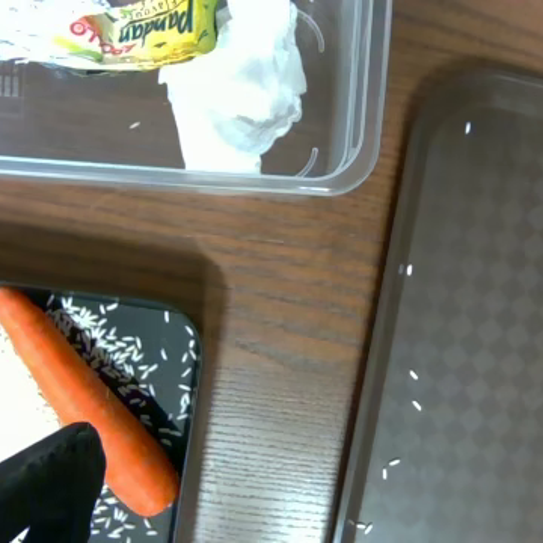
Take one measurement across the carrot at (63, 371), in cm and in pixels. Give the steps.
Physical span ≈ 13.9 cm
Endpoints: (2, 289), (165, 508)
Span in the image = √((165 − 2)² + (508 − 289)²) = 273 px
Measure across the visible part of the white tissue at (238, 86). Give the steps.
Physical span ≈ 7.1 cm
Endpoints: (168, 86), (305, 86)
Span in the image = 305 − 168 = 137 px
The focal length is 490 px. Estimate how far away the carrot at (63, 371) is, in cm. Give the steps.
Distance = focal length × physical span / span in the image = 490 × 13.9 / 273 = 24.9 cm
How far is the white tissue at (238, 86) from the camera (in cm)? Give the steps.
Distance = focal length × physical span / span in the image = 490 × 7.1 / 137 = 25.4 cm
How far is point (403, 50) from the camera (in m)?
0.280
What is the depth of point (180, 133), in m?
0.252
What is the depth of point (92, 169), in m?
0.264
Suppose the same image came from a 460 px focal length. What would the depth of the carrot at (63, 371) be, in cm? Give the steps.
Distance = focal length × physical span / span in the image = 460 × 13.9 / 273 = 23.4 cm
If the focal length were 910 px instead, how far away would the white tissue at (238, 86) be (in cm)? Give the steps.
Distance = focal length × physical span / span in the image = 910 × 7.1 / 137 = 47.2 cm
